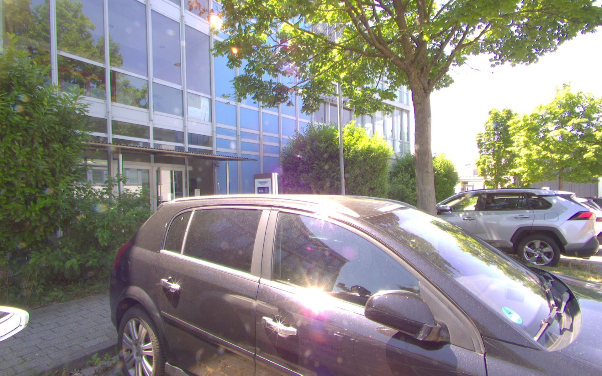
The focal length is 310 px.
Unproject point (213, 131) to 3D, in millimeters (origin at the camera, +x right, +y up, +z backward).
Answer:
(-3272, 2221, -11484)

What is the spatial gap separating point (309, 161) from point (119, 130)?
6.41 meters

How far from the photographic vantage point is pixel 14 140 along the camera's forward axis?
3.91 metres

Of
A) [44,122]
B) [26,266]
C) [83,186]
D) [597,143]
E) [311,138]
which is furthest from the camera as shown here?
[597,143]

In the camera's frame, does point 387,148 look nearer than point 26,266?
No

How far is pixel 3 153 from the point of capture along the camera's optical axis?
12.3ft

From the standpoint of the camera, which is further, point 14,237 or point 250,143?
point 250,143

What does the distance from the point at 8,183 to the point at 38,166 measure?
1.21ft

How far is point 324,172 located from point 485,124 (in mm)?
21537

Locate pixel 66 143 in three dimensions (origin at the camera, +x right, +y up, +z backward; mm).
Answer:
(-3511, 715, -4612)

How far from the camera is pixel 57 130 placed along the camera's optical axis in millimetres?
4461

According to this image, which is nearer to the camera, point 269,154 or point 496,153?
point 269,154

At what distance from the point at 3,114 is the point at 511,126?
26.5m

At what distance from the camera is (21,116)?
396cm

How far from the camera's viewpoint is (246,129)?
41.9ft

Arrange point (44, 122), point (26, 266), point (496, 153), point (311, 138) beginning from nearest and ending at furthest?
point (44, 122), point (26, 266), point (311, 138), point (496, 153)

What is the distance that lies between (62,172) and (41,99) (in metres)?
1.08

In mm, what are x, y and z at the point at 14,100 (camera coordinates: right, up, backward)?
(-3617, 1136, -3877)

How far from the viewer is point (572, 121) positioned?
1875 cm

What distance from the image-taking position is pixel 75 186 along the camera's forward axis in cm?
515

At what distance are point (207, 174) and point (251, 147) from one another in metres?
2.28

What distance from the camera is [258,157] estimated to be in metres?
13.3

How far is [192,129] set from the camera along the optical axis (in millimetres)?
10804
